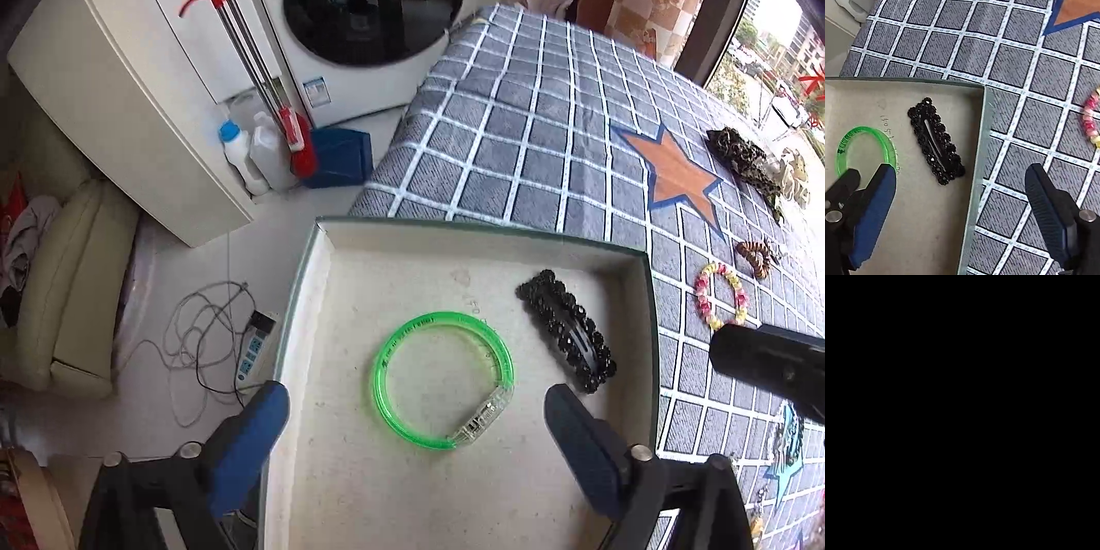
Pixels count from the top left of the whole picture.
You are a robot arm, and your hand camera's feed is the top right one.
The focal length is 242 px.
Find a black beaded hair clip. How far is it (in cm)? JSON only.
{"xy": [937, 142], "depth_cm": 21.4}
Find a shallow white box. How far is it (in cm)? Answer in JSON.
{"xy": [825, 91], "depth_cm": 27.1}
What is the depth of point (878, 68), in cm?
27.3
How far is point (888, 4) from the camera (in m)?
0.275
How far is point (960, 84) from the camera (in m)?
0.194
